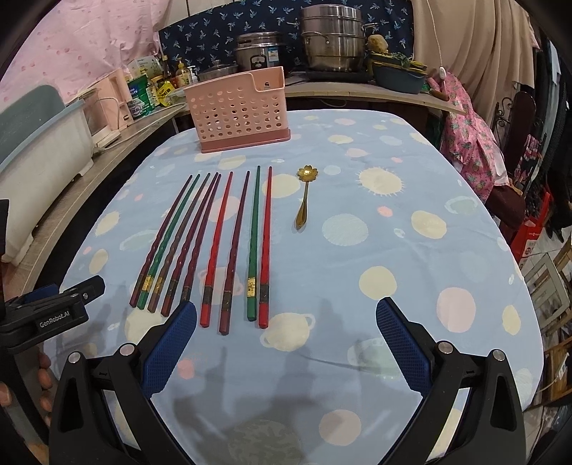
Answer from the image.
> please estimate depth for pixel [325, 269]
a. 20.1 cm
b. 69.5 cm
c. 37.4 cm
a.
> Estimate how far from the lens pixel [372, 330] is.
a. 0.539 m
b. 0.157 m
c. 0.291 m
b.
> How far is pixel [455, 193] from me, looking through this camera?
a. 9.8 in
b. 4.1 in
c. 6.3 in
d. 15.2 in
a.
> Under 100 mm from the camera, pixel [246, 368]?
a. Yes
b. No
b.
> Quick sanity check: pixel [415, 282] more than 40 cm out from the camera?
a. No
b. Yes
a.
